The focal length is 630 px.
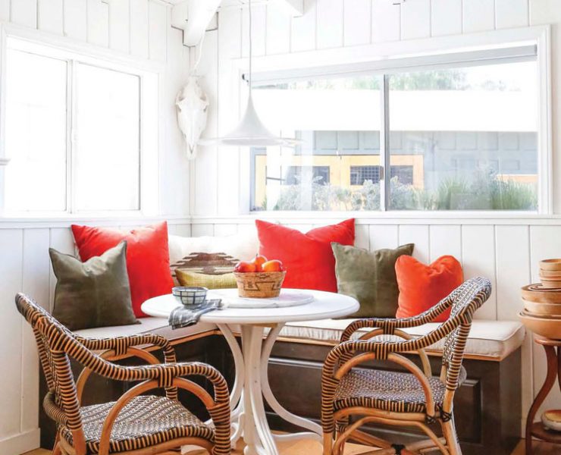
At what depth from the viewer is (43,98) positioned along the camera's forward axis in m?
3.53

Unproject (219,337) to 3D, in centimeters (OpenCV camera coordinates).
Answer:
(-35, 63, 363)

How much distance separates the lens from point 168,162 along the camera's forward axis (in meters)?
4.27

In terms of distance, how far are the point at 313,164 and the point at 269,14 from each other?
103 cm

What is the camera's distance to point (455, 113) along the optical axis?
3746mm

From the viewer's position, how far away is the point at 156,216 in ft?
13.6

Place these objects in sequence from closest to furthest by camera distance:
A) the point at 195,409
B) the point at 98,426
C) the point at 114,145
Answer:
the point at 98,426
the point at 195,409
the point at 114,145

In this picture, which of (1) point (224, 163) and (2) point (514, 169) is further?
(1) point (224, 163)

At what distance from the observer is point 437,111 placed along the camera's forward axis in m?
3.79

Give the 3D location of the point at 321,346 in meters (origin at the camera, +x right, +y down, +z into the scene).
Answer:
(0.21, 0.62, 3.27)

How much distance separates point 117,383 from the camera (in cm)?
291

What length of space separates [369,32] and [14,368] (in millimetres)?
2751

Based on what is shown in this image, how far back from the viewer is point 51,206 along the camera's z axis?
360 centimetres

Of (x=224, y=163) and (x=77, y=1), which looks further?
(x=224, y=163)

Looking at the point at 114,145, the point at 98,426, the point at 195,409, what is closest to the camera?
the point at 98,426

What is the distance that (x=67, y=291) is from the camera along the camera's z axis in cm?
310

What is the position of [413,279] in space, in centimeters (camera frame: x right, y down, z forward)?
(71, 28, 337)

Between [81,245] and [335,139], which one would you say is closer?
[81,245]

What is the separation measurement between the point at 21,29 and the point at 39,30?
118 millimetres

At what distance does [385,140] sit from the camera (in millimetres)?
3930

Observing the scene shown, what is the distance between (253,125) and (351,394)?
4.13ft

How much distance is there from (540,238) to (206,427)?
7.36ft

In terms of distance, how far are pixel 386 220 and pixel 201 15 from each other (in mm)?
1733
